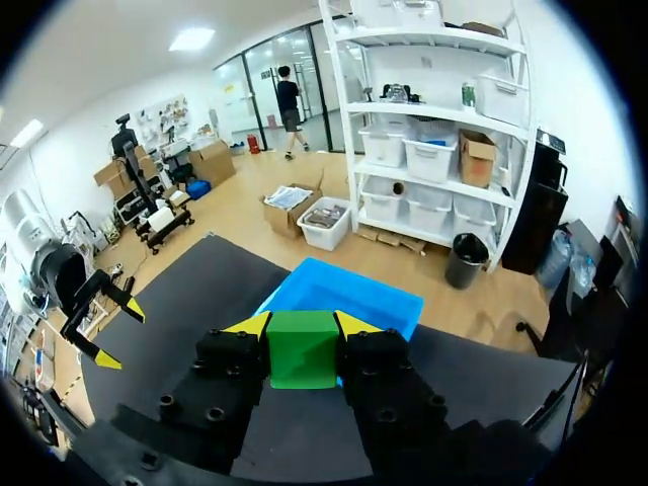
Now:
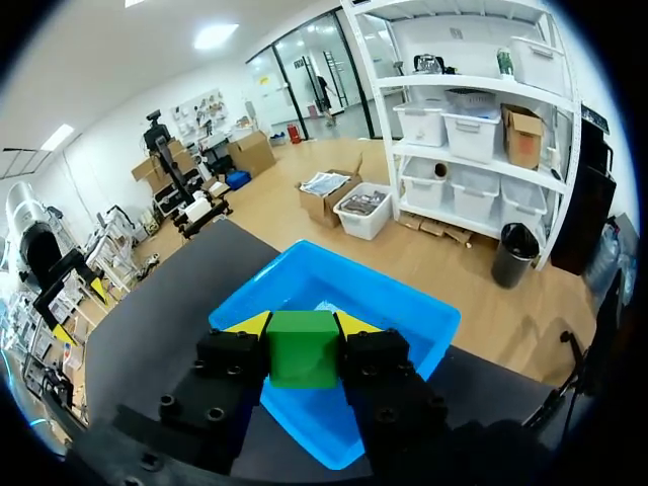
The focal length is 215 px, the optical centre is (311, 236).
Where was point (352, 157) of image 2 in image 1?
[313, 171]
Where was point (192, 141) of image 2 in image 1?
[155, 147]
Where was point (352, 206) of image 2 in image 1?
[314, 219]
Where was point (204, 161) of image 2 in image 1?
[165, 169]
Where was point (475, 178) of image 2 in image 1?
[429, 196]
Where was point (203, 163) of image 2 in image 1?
[164, 171]
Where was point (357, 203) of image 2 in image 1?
[319, 216]
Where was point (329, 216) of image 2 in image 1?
[292, 228]
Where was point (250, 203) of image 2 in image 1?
[211, 213]
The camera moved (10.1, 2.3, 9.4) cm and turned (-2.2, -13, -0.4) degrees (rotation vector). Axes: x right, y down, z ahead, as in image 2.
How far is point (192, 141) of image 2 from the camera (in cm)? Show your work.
Match in image 1: (155, 147)
Lens distortion: too large to triangulate
Depth by eye: about 321.1 cm
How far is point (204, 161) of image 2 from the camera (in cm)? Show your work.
Match in image 1: (165, 169)
Lens distortion: too large to triangulate
Depth by eye: about 294.0 cm
